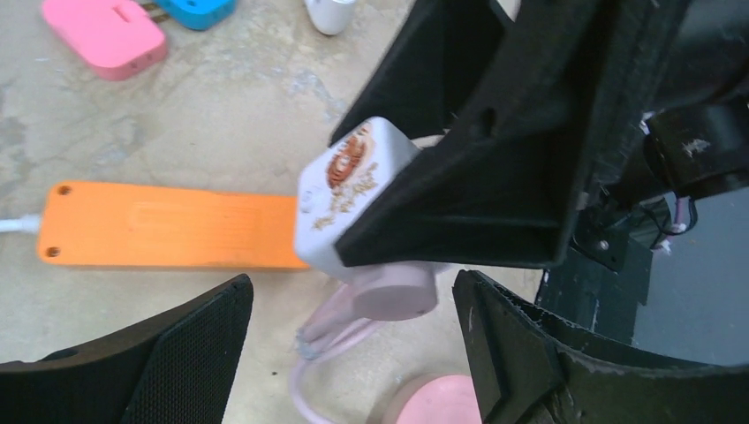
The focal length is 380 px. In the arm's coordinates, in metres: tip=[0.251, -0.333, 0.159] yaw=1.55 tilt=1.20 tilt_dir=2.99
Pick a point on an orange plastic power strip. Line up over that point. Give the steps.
Orange plastic power strip: pixel (113, 224)
Where the gripper would land: (354, 280)
Offset right in the image: about -0.121 m
Offset up in the image: about 0.042 m
Image right, in the arm's axes = (cos(yaw), sin(yaw)) = (cos(1.55), sin(1.55)) = (0.021, 1.000)
Image up, in the arm's axes = (-sin(yaw), cos(yaw)) = (-1.000, 0.021)
Move = offset right * image right + offset up * image up = -0.121 * (0.021, 1.000) + 0.042 * (-1.000, 0.021) = (-0.045, -0.120) m
Goal = tip + move = (0.251, -0.333) + (-0.045, -0.120) = (0.206, -0.453) m
Distance to move = sqrt((-0.045)^2 + (-0.120)^2) = 0.128 m
Lined up already (within 0.02 m)? 0.128 >= 0.02, so no
